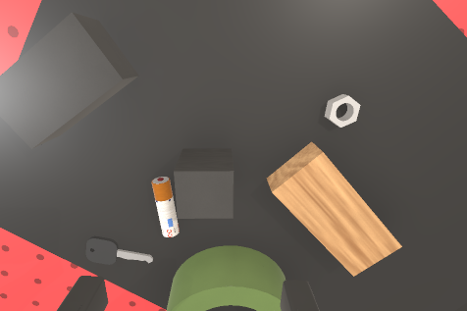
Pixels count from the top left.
**Question:** What's the straight-line gap from fingertip to the battery? (in inches) Answer in JSON.
**Answer:** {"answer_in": 4.4}

**Question:** How much do the fingers need to go left or right to get in line with the key? (in inches) Answer in JSON. Use signs: + is right.
**Answer:** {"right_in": -3.5}

**Question:** teleop check: sideways distance from claw to the nut located at [349, 113]? (in inches) Answer in JSON. Positive means right.
**Answer:** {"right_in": 4.0}

**Question:** How far does the hand need to go straight ahead to be even with the block located at [204, 183]? (in inches) Answer in JSON.
**Answer:** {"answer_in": 2.8}

**Question:** sideways + vertical offset from gripper axis to the block located at [204, 183]
(in inches) Answer in JSON. Use signs: + is right and up.
**Answer:** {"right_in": 0.0, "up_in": 0.6}

**Question:** How far away does the nut located at [349, 113] sit from the point where this was shot? (in inches) Answer in JSON.
**Answer:** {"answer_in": 7.6}

